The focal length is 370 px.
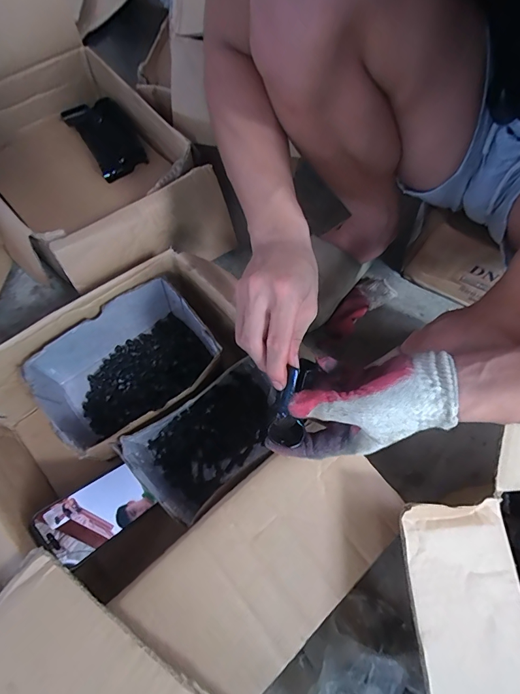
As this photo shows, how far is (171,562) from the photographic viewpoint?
0.34 metres

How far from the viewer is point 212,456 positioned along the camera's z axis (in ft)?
1.66

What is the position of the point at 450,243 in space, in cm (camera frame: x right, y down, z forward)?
(28.3, -15.4, 54.8)

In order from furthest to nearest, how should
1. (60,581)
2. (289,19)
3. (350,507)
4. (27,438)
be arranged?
(27,438)
(350,507)
(60,581)
(289,19)

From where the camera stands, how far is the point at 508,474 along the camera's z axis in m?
0.38

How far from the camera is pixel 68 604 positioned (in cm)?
30.6

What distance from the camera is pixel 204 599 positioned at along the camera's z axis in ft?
1.09

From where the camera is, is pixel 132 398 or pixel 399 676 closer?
pixel 399 676

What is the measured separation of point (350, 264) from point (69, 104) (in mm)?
618

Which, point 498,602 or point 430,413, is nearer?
point 430,413

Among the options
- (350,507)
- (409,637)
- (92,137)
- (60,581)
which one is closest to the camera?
(60,581)

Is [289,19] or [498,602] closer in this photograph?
[289,19]

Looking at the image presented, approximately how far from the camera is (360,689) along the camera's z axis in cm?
35.1

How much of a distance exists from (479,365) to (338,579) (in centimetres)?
23.4

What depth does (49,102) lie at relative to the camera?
2.235 feet

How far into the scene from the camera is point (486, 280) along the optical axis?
564mm

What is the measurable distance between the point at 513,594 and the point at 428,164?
0.44m

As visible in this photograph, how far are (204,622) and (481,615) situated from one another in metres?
0.24

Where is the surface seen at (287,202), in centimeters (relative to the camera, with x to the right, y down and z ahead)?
(2.7, -14.0, 35.7)

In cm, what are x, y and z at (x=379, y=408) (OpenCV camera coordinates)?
(9.5, 4.9, 29.2)

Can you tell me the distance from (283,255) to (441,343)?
0.24 m

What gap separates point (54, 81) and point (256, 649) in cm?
89.5

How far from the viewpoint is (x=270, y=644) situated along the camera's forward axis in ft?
1.07
